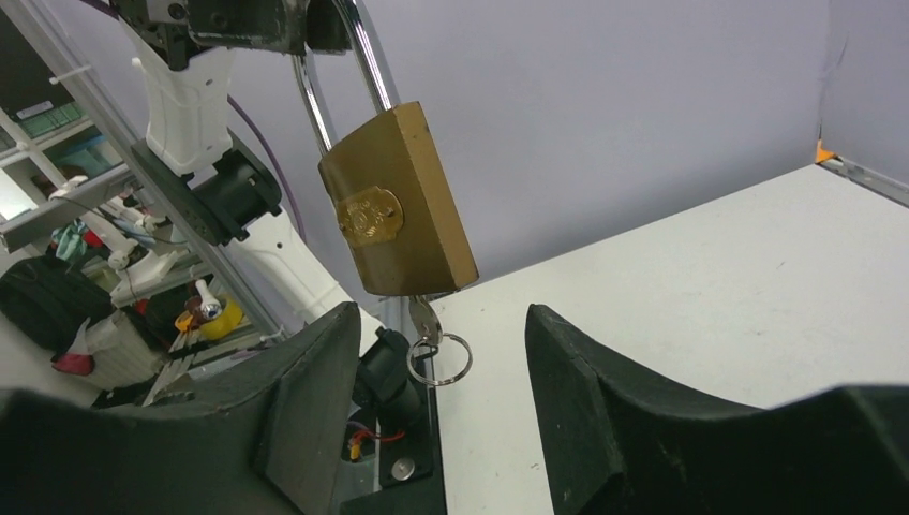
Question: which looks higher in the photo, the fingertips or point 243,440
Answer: The fingertips.

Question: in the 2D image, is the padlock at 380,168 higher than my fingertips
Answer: Yes.

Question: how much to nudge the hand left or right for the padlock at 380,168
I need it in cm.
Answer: Left 1.6 centimetres.

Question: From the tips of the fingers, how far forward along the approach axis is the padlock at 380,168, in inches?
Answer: 0.7 inches.

